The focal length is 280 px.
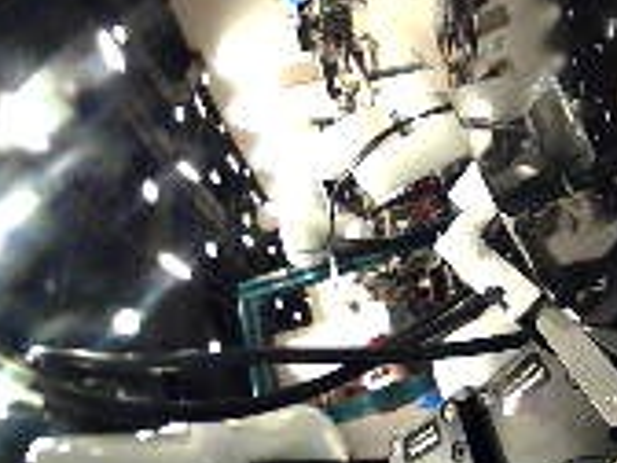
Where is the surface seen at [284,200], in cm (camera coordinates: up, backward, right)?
(5.7, -52.8, -4.6)

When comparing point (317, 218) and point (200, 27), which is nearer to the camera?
point (317, 218)

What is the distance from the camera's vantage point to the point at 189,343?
412.0cm

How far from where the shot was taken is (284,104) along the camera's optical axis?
570.4 cm

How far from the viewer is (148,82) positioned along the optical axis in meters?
3.921

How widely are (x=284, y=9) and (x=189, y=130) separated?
278.2 centimetres

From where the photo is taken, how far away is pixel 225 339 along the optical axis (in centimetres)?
498.5

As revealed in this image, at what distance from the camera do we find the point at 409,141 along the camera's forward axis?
36.2 cm

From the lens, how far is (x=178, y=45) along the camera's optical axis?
14.973ft

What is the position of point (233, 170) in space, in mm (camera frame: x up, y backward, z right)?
(1346, -6489, -1780)

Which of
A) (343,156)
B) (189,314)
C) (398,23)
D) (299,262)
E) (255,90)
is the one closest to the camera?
(343,156)

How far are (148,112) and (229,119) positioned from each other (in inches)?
95.67

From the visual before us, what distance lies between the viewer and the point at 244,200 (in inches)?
272.33

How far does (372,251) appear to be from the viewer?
56.0 centimetres

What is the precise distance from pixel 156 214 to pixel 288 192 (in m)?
4.171

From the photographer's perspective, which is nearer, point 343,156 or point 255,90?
point 343,156

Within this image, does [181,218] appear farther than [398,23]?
Yes

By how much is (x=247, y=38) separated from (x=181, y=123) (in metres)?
1.972

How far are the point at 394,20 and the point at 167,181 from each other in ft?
13.177

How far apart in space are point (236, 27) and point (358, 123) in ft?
18.112

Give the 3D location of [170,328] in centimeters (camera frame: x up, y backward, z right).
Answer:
(-138.1, -384.8, -197.9)

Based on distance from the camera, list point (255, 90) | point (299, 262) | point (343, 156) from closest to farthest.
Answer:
point (343, 156) < point (299, 262) < point (255, 90)

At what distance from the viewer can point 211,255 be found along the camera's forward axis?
204.55 inches
